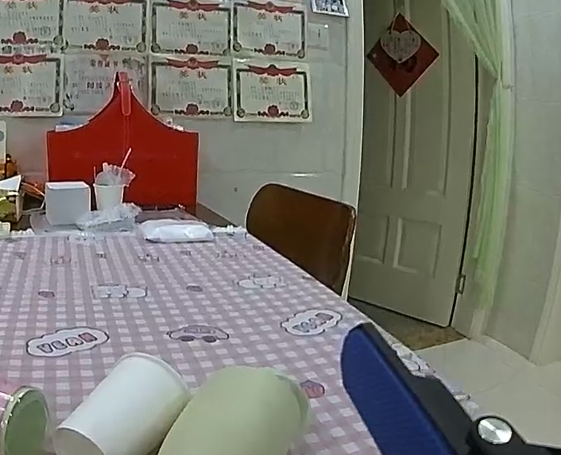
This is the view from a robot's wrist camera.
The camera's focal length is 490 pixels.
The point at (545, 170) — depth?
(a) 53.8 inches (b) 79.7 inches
(b)
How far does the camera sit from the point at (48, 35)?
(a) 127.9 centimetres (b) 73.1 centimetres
(a)
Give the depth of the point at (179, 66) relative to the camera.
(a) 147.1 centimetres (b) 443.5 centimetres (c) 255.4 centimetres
(a)
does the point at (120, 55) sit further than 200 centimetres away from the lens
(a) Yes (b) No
(b)
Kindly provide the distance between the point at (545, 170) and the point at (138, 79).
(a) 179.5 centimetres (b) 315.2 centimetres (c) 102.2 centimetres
(a)
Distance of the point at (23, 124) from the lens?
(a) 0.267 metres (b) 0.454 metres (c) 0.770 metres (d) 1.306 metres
(d)
